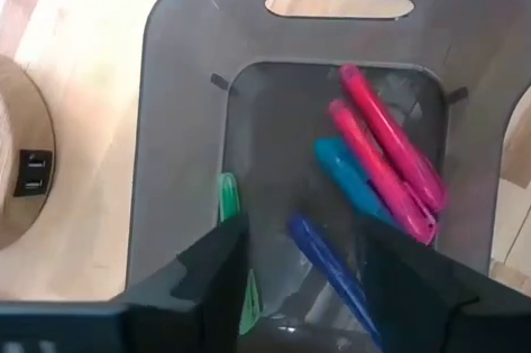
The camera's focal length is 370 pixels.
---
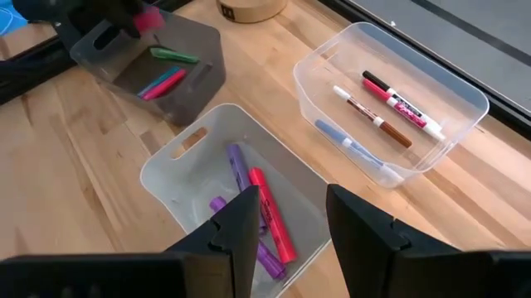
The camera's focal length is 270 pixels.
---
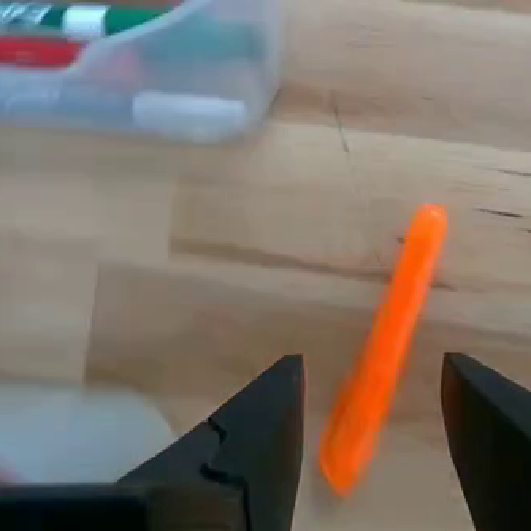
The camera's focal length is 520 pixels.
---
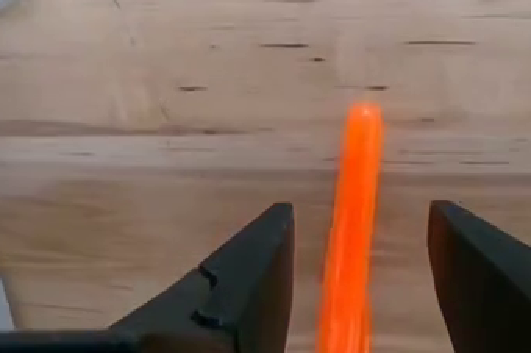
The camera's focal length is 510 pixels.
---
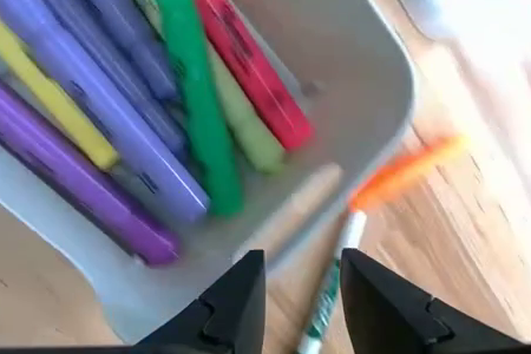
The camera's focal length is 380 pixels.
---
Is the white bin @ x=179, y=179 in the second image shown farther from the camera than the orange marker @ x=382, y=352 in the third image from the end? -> Yep.
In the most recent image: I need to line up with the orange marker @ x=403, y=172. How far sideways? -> Right 3 in.
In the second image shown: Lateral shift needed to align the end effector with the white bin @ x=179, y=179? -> Left 5 in.
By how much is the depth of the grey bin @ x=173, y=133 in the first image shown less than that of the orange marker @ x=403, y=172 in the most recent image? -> 3 in.
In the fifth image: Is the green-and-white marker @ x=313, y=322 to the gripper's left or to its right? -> Right.
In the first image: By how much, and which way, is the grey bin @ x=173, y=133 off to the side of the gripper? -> Left 2 in.
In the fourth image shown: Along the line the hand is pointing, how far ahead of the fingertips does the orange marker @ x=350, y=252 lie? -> 1 in.
